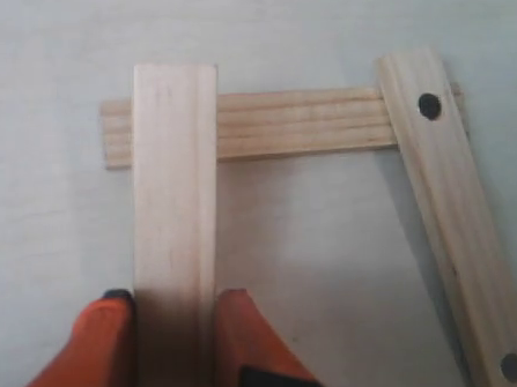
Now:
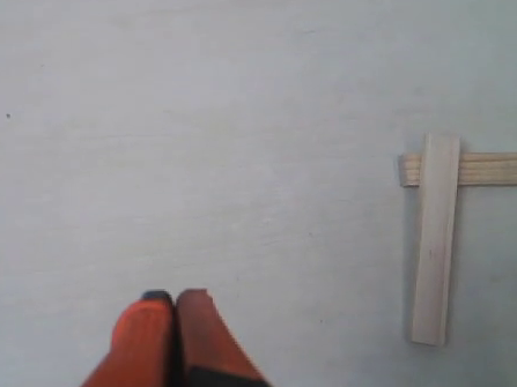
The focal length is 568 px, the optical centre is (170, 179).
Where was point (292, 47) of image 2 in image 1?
out of view
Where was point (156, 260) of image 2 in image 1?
out of view
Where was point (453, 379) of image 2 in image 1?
out of view
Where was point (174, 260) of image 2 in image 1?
out of view
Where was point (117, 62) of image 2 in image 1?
out of view
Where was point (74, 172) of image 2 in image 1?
out of view
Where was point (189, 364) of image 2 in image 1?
on the gripper
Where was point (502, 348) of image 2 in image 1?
out of view
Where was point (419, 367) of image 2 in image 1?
out of view
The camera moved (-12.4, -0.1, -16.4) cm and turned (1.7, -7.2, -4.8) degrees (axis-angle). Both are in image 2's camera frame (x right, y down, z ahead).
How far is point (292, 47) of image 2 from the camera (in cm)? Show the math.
In image 1: out of view, so can't triangulate
Estimated depth ≈ 32.8 cm
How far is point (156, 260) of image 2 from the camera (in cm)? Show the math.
In image 1: out of view, so can't triangulate
Estimated depth ≈ 28.9 cm
